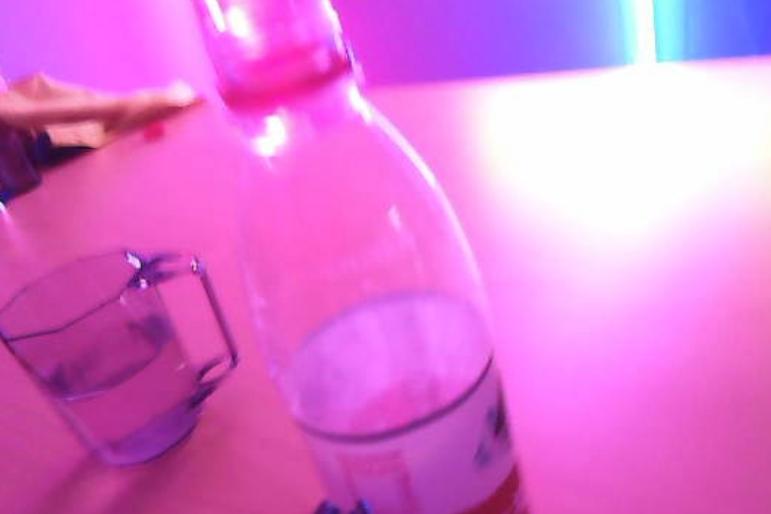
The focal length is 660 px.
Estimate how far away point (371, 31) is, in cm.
222.4
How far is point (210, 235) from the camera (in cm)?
64.0
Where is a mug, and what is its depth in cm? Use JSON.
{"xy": [110, 362], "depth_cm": 34.4}
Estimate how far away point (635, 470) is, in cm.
30.0
